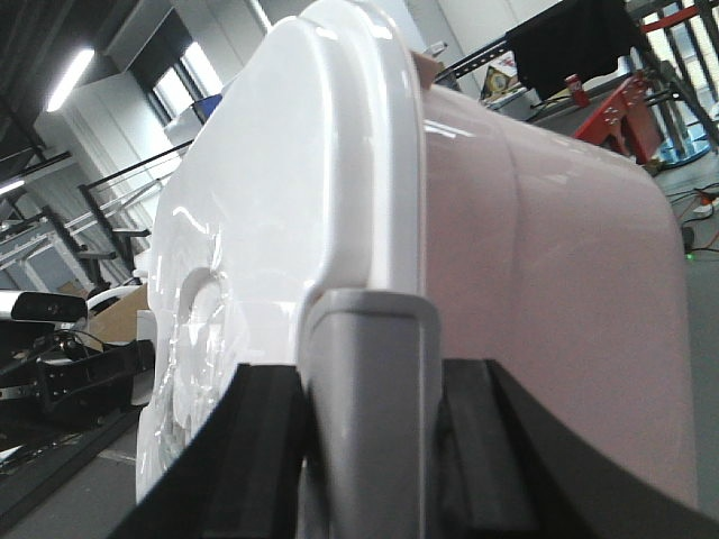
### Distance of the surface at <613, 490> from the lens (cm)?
7.0

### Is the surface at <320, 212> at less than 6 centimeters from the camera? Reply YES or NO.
NO.

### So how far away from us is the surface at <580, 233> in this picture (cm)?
18.5

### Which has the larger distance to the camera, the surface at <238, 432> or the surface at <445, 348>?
surface at <445, 348>

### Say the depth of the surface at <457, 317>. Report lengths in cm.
15.4

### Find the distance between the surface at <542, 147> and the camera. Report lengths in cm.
19.2

